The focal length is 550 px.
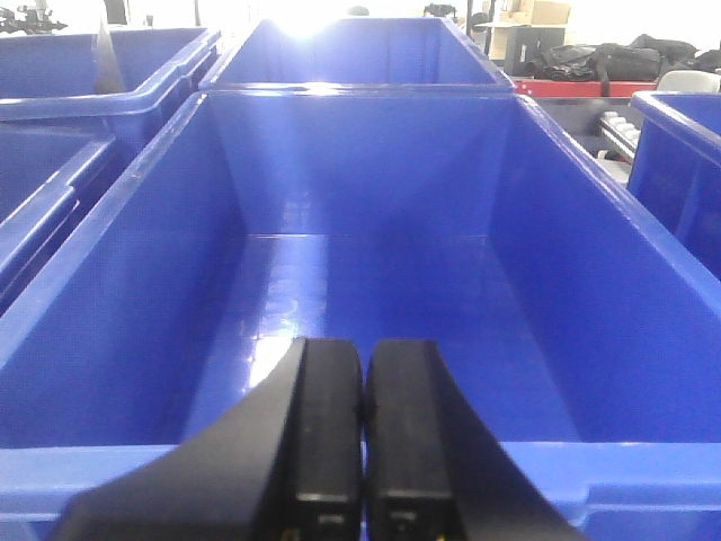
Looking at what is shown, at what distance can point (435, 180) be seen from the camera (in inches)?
23.80

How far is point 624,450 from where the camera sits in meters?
0.192

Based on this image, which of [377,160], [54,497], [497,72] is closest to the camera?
[54,497]

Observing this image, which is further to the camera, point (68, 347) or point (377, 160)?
point (377, 160)

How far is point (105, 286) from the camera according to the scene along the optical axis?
317 mm

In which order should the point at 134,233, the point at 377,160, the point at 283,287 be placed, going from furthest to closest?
the point at 377,160, the point at 283,287, the point at 134,233

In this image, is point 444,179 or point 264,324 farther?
point 444,179

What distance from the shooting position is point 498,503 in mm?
71

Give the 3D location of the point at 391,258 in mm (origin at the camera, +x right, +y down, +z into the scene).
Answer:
(47, 14, 593)

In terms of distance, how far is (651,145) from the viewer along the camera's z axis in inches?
21.66

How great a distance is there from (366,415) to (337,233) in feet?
1.761

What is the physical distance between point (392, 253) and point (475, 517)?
0.539 meters

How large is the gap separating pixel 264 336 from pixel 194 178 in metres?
0.151

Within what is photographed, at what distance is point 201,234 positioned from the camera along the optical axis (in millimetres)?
506

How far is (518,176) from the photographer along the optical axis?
0.539m

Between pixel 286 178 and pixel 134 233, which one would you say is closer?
pixel 134 233

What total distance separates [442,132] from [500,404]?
0.286m

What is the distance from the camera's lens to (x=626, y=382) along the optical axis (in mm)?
338

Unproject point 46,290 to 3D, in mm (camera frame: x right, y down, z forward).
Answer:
(-144, 22, 269)

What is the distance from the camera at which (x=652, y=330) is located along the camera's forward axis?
12.29 inches

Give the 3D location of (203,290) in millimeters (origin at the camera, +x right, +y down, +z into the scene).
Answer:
(-132, 41, 511)

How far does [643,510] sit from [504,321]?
319 mm

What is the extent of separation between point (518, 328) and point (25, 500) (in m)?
0.405
